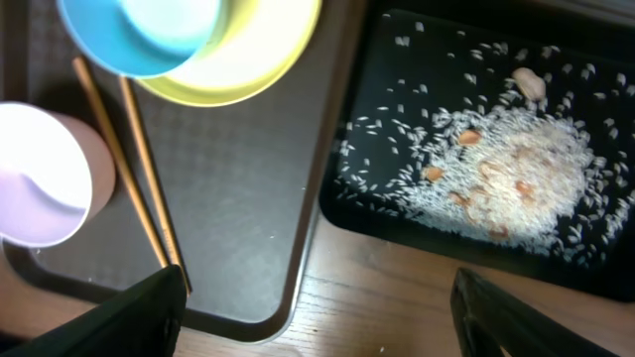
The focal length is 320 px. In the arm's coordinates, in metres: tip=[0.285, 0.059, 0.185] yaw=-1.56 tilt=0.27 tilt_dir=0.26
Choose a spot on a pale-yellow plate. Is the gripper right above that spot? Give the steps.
Pale-yellow plate: pixel (234, 70)
Going straight down, the gripper lands at: (330, 182)
Gap right in the picture ≈ -0.083 m
Gap up in the picture ≈ 0.093 m
Picture right, in the arm's axes = (cos(yaw), sin(yaw)) = (cos(-1.56), sin(-1.56)) = (0.011, -1.000)
Picture up, in the arm's axes = (-sin(yaw), cos(yaw)) = (1.000, 0.011)
Move = gap right × picture right + gap up × picture up = -0.083 × (0.011, -1.000) + 0.093 × (1.000, 0.011) = (0.092, 0.084) m
Target = tip + move = (0.285, 0.059) + (0.092, 0.084) = (0.377, 0.143) m
Distance to move = √(0.092² + 0.084²) = 0.125 m
Lined up (within 0.02 m)? 0.125 ≥ 0.02, so no
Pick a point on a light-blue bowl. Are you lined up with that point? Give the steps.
Light-blue bowl: pixel (140, 36)
Going straight down, the gripper lands at: (330, 182)
Gap right in the picture ≈ -0.163 m
Gap up in the picture ≈ 0.122 m
Picture right, in the arm's axes = (cos(yaw), sin(yaw)) = (cos(-1.56), sin(-1.56)) = (0.011, -1.000)
Picture up, in the arm's axes = (-sin(yaw), cos(yaw)) = (1.000, 0.011)
Move = gap right × picture right + gap up × picture up = -0.163 × (0.011, -1.000) + 0.122 × (1.000, 0.011) = (0.120, 0.164) m
Target = tip + move = (0.285, 0.059) + (0.120, 0.164) = (0.405, 0.223) m
Distance to move = √(0.120² + 0.164²) = 0.203 m
Lined up (within 0.02 m)? 0.203 ≥ 0.02, so no
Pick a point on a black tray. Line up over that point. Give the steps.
Black tray: pixel (589, 40)
Going straight down, the gripper lands at: (330, 182)
Gap right in the picture ≈ 0.197 m
Gap up in the picture ≈ 0.115 m
Picture right, in the arm's axes = (cos(yaw), sin(yaw)) = (cos(-1.56), sin(-1.56)) = (0.011, -1.000)
Picture up, in the arm's axes = (-sin(yaw), cos(yaw)) = (1.000, 0.011)
Move = gap right × picture right + gap up × picture up = 0.197 × (0.011, -1.000) + 0.115 × (1.000, 0.011) = (0.117, -0.196) m
Target = tip + move = (0.285, 0.059) + (0.117, -0.196) = (0.402, -0.137) m
Distance to move = √(0.117² + (-0.196)²) = 0.228 m
Already lined up (within 0.02 m)? 0.228 ≥ 0.02, so no
